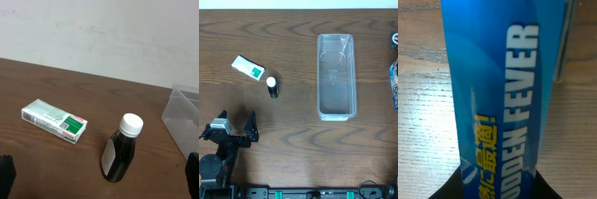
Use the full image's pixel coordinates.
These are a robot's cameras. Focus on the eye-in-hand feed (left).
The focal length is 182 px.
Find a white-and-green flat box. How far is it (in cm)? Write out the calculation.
Location: (54, 120)
Opposite edges: (24, 107), (82, 133)
Apparent size = √((82 − 24)² + (133 − 107)²) = 64 px
Physical size ≈ 12.4 cm
Depth = focal length × physical size / apparent size = 182 × 12.4 / 64 = 35.3 cm
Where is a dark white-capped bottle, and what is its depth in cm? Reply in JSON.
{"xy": [121, 149], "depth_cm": 25.8}
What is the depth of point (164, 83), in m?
0.68
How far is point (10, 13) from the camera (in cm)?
50.0
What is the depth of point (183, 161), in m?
0.37
